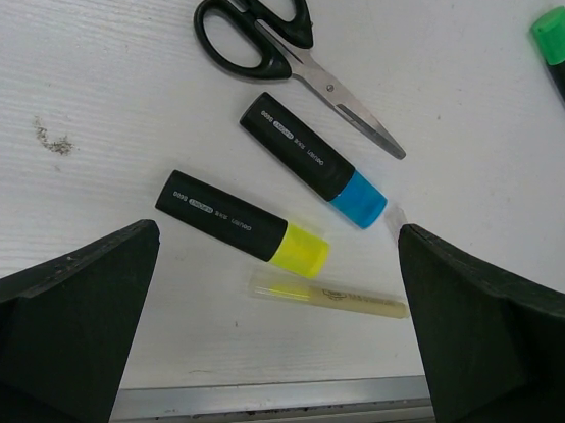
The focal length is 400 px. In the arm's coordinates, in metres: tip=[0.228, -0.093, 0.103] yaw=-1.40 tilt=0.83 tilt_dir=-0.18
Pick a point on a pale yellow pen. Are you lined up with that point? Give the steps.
Pale yellow pen: at (327, 295)
Going straight down, the gripper lands at: (230, 198)
Error right in the picture ≈ 0.063 m
Error up in the picture ≈ -0.068 m
Picture right, in the arm's axes = (cos(yaw), sin(yaw)) = (cos(-1.40), sin(-1.40)) = (0.170, -0.985)
Picture up, in the arm's axes = (-sin(yaw), cos(yaw)) = (0.985, 0.170)
Move = error right * picture right + error up * picture up = 0.063 * (0.170, -0.985) + (-0.068) * (0.985, 0.170) = (-0.056, -0.074) m
Target = tip + move = (0.228, -0.093) + (-0.056, -0.074) = (0.172, -0.167) m
Length of the move = sqrt((-0.056)^2 + (-0.074)^2) = 0.093 m
Lined up (within 0.02 m)? 0.093 >= 0.02, so no
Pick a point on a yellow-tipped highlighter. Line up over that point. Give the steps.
Yellow-tipped highlighter: at (242, 224)
Going straight down, the gripper lands at: (230, 198)
Error right in the picture ≈ 0.006 m
Error up in the picture ≈ -0.015 m
Picture right, in the arm's axes = (cos(yaw), sin(yaw)) = (cos(-1.40), sin(-1.40)) = (0.170, -0.985)
Picture up, in the arm's axes = (-sin(yaw), cos(yaw)) = (0.985, 0.170)
Move = error right * picture right + error up * picture up = 0.006 * (0.170, -0.985) + (-0.015) * (0.985, 0.170) = (-0.014, -0.008) m
Target = tip + move = (0.228, -0.093) + (-0.014, -0.008) = (0.214, -0.101) m
Length of the move = sqrt((-0.014)^2 + (-0.008)^2) = 0.016 m
Lined up already (within 0.02 m)? 0.016 < 0.02, so yes
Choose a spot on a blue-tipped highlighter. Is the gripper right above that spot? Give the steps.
Blue-tipped highlighter: at (313, 160)
Going straight down, the gripper lands at: (230, 198)
Error right in the picture ≈ 0.048 m
Error up in the picture ≈ 0.020 m
Picture right, in the arm's axes = (cos(yaw), sin(yaw)) = (cos(-1.40), sin(-1.40)) = (0.170, -0.985)
Picture up, in the arm's axes = (-sin(yaw), cos(yaw)) = (0.985, 0.170)
Move = error right * picture right + error up * picture up = 0.048 * (0.170, -0.985) + 0.020 * (0.985, 0.170) = (0.028, -0.044) m
Target = tip + move = (0.228, -0.093) + (0.028, -0.044) = (0.256, -0.137) m
Length of the move = sqrt(0.028^2 + (-0.044)^2) = 0.052 m
Lined up (within 0.02 m)? 0.052 >= 0.02, so no
